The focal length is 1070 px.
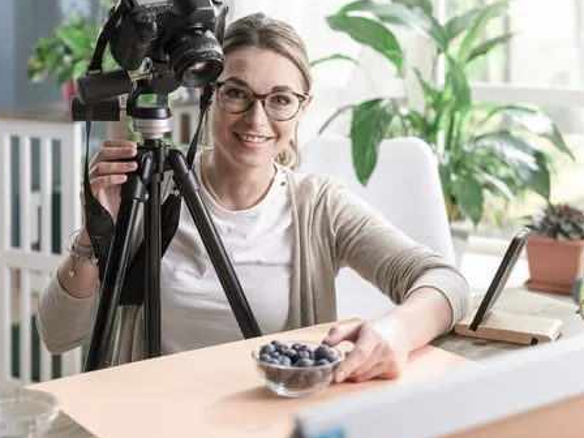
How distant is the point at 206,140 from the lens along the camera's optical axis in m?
2.11

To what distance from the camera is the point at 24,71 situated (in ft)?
16.2

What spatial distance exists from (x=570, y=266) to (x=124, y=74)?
78.8 inches

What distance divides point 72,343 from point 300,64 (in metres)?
0.64

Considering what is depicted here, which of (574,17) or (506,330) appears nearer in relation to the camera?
(506,330)

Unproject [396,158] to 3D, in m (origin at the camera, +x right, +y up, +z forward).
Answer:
(0.23, 0.14, 2.39)

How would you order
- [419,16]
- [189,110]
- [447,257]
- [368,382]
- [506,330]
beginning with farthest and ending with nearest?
1. [189,110]
2. [419,16]
3. [447,257]
4. [506,330]
5. [368,382]

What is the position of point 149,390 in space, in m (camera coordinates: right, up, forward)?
(-0.18, -0.21, 1.33)

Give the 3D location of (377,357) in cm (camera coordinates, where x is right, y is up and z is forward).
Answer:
(11, -18, 141)

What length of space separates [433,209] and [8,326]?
1755 millimetres

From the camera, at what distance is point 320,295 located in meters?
1.94

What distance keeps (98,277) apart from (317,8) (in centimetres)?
226

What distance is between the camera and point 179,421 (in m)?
1.23

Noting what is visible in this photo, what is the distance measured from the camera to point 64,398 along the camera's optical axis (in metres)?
1.30

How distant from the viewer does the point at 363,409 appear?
0.66 m

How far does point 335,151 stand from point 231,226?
653 millimetres

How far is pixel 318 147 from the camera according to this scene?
2505mm

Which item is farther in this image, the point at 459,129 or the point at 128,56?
the point at 459,129

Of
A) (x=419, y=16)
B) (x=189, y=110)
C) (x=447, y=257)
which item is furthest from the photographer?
(x=189, y=110)

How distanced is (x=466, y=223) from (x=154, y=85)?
1.96 meters

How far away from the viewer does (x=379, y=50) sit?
3.40 m

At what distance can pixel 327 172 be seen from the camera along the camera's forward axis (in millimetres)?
2513

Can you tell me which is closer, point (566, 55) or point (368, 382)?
point (368, 382)
